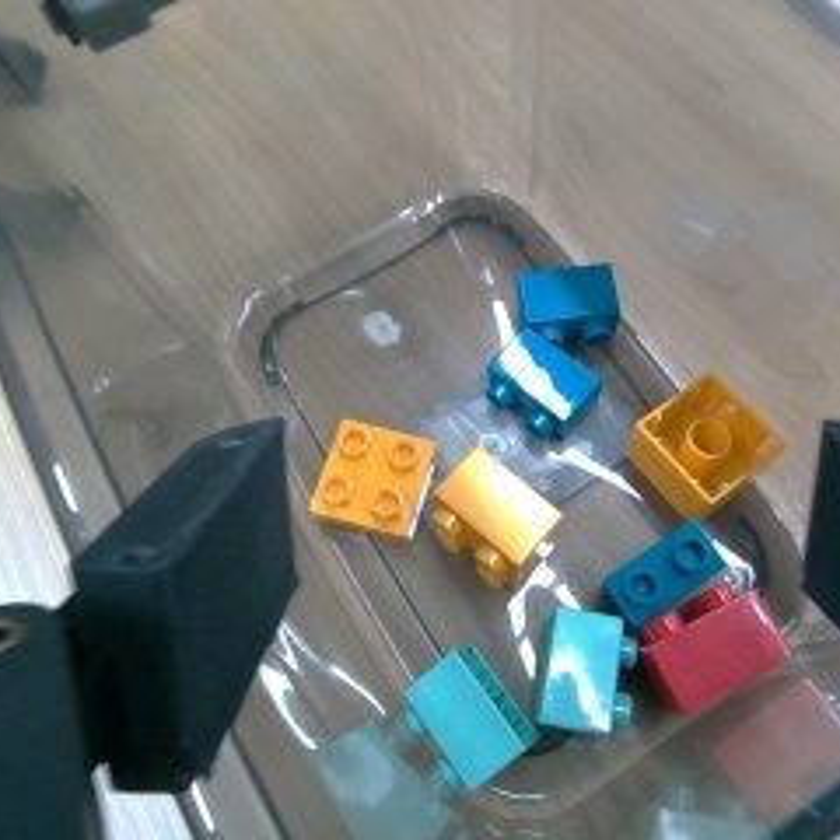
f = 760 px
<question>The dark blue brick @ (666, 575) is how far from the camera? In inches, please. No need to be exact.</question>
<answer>Roughly 8 inches.</answer>
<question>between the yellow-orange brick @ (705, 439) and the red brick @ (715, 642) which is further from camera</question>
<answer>The yellow-orange brick.</answer>
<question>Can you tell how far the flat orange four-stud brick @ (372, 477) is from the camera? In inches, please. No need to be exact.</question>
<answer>Roughly 9 inches.</answer>
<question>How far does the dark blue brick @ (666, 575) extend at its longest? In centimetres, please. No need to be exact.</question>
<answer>Roughly 3 centimetres.</answer>
